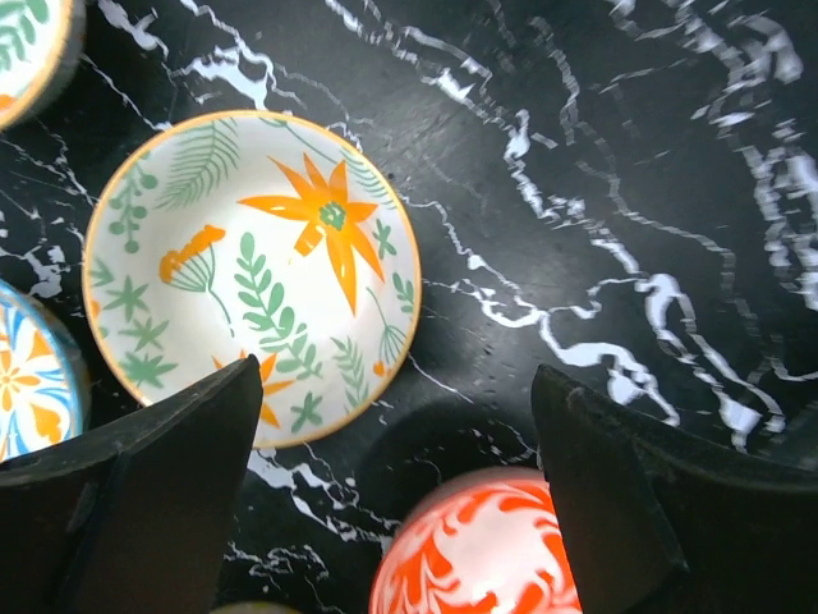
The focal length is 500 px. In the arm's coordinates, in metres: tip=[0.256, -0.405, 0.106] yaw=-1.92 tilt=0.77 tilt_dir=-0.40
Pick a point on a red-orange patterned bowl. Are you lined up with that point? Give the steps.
Red-orange patterned bowl: at (478, 549)
Spot straight below the gripper: (390, 352)
Offset right in the picture ≈ 0.042 m
Offset up in the picture ≈ -0.101 m
Picture right, in the arm's axes = (cos(yaw), sin(yaw)) = (cos(-1.92), sin(-1.92)) = (-0.342, -0.940)
Picture up, in the arm's axes = (-sin(yaw), cos(yaw)) = (0.940, -0.342)
Move = offset right × picture right + offset up × picture up = 0.042 × (-0.342, -0.940) + (-0.101) × (0.940, -0.342) = (-0.109, -0.005) m
Goal = tip + move = (0.256, -0.405) + (-0.109, -0.005) = (0.147, -0.410) m
Length of the move = √((-0.109)² + (-0.005)²) = 0.109 m
Lined up (within 0.02 m)? 0.109 ≥ 0.02, so no
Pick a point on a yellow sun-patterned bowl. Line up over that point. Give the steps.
Yellow sun-patterned bowl: at (248, 236)
Spot straight below the gripper: (390, 352)
Offset right in the picture ≈ -0.062 m
Offset up in the picture ≈ 0.044 m
Picture right, in the arm's axes = (cos(yaw), sin(yaw)) = (cos(-1.92), sin(-1.92)) = (-0.342, -0.940)
Picture up, in the arm's axes = (-sin(yaw), cos(yaw)) = (0.940, -0.342)
Move = offset right × picture right + offset up × picture up = -0.062 × (-0.342, -0.940) + 0.044 × (0.940, -0.342) = (0.063, 0.043) m
Goal = tip + move = (0.256, -0.405) + (0.063, 0.043) = (0.319, -0.362) m
Length of the move = √(0.063² + 0.043²) = 0.076 m
Lined up to begin with (within 0.02 m)? 0.076 ≥ 0.02, so no
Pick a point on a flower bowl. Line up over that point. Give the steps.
Flower bowl: at (44, 374)
Spot straight below the gripper: (390, 352)
Offset right in the picture ≈ -0.155 m
Offset up in the picture ≈ -0.017 m
Picture right, in the arm's axes = (cos(yaw), sin(yaw)) = (cos(-1.92), sin(-1.92)) = (-0.342, -0.940)
Picture up, in the arm's axes = (-sin(yaw), cos(yaw)) = (0.940, -0.342)
Move = offset right × picture right + offset up × picture up = -0.155 × (-0.342, -0.940) + (-0.017) × (0.940, -0.342) = (0.037, 0.152) m
Goal = tip + move = (0.256, -0.405) + (0.037, 0.152) = (0.293, -0.253) m
Length of the move = √(0.037² + 0.152²) = 0.156 m
Lined up to begin with (within 0.02 m)? 0.156 ≥ 0.02, so no
